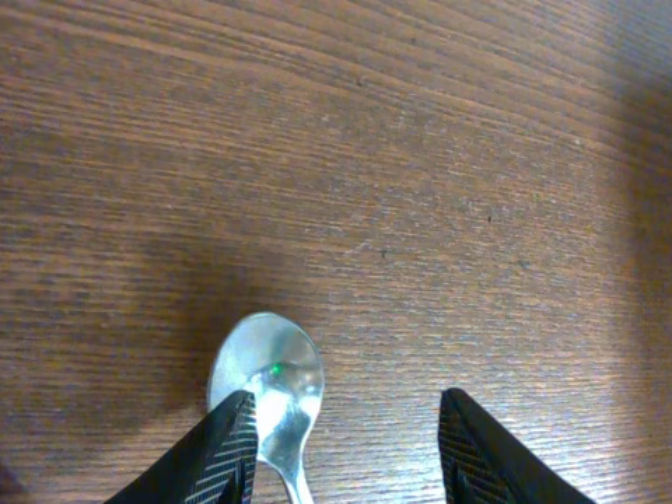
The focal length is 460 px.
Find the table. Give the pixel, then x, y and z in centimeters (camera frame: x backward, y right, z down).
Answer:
(364, 156), at (-13.0, 0.8, -2.7)

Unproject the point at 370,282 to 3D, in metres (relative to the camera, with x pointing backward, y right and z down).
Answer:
(-0.126, 0.010, 0.008)

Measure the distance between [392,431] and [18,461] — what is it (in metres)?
0.086

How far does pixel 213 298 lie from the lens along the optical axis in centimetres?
11.1

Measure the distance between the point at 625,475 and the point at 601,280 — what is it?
0.068m

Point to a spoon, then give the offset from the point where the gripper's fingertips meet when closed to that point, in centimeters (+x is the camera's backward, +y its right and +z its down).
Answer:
(269, 381), offset (-0.5, -1.7, -0.5)

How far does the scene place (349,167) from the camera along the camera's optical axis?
12.8cm

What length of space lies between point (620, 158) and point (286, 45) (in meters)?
0.132

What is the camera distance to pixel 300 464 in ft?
0.361

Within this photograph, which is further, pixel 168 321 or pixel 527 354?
pixel 527 354

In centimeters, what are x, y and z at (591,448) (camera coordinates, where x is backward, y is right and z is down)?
(-14.8, 8.6, 6.6)

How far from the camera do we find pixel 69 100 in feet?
0.343

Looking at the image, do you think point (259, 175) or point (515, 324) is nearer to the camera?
point (259, 175)

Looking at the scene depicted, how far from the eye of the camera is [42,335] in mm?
97

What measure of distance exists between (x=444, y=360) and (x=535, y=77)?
0.105 meters

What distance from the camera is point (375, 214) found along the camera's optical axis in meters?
0.129

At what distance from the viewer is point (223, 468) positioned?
73 mm

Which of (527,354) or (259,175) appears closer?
(259,175)

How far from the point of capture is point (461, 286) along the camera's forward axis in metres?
0.137
